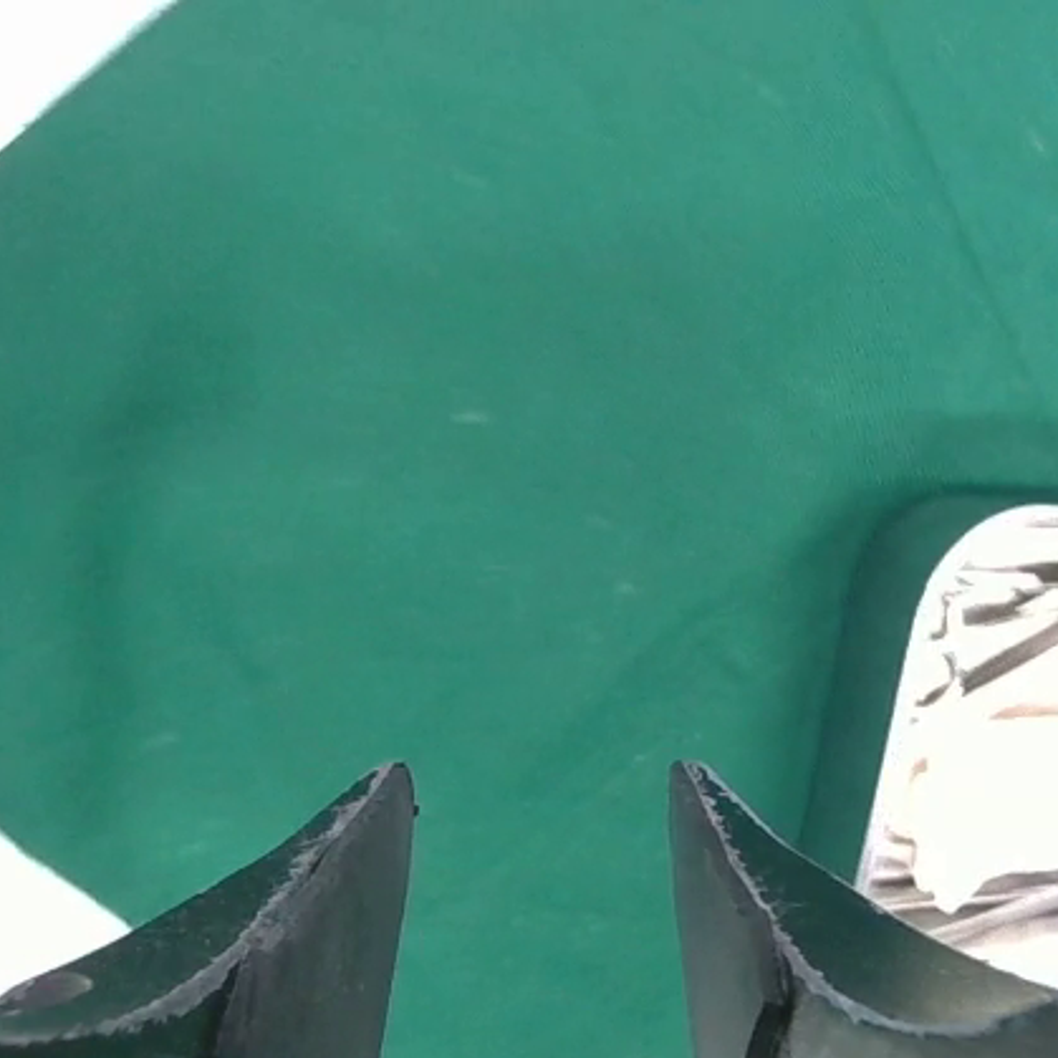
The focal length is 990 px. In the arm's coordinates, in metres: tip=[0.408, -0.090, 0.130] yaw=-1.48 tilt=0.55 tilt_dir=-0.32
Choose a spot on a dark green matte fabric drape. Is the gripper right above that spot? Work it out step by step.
Dark green matte fabric drape: pixel (488, 392)
Where the gripper would land: (453, 563)
Offset right in the image ≈ 0.010 m
Offset up in the image ≈ 0.043 m
Image right, in the arm's axes = (cos(yaw), sin(yaw)) = (cos(-1.48), sin(-1.48)) = (0.091, -0.996)
Image up, in the arm's axes = (-sin(yaw), cos(yaw)) = (0.996, 0.091)
Move = offset right × image right + offset up × image up = 0.010 × (0.091, -0.996) + 0.043 × (0.996, 0.091) = (0.044, -0.006) m
Target = tip + move = (0.408, -0.090) + (0.044, -0.006) = (0.452, -0.096) m
Length of the move = √(0.044² + (-0.006)²) = 0.044 m
Lined up (within 0.02 m)? 0.044 ≥ 0.02, so no
